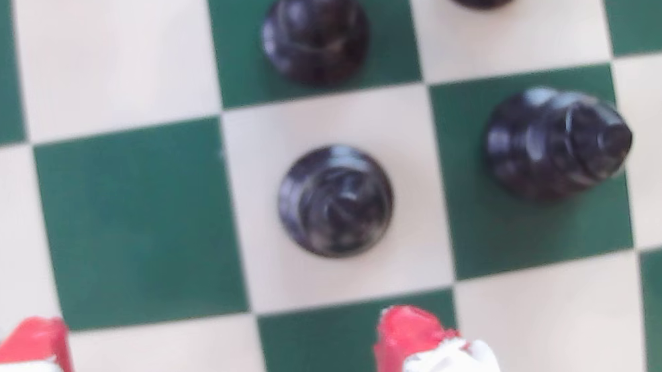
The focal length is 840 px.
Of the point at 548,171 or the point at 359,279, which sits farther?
the point at 359,279

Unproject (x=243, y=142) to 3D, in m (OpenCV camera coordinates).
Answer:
(-0.016, -0.008, 0.149)

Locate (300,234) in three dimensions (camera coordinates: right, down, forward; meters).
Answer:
(-0.005, 0.008, 0.141)

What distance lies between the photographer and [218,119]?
149mm

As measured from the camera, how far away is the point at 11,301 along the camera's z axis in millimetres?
149

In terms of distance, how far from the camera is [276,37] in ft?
0.463

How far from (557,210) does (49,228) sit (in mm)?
95

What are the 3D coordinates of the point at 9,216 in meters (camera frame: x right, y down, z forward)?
(-0.061, 0.006, 0.148)

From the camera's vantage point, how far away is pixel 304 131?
14.9 centimetres

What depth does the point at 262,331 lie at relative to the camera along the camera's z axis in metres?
0.150

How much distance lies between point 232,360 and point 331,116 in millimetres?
49

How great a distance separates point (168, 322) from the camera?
0.492 feet

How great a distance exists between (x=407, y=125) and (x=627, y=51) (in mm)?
46

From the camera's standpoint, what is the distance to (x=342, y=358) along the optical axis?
151 millimetres

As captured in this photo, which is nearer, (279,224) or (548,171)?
(548,171)

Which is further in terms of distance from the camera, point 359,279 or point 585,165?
point 359,279

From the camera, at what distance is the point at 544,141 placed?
0.411 feet

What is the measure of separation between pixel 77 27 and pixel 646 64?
0.110 meters

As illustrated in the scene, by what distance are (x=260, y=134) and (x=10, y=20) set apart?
0.177ft

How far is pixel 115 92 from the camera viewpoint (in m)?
0.148
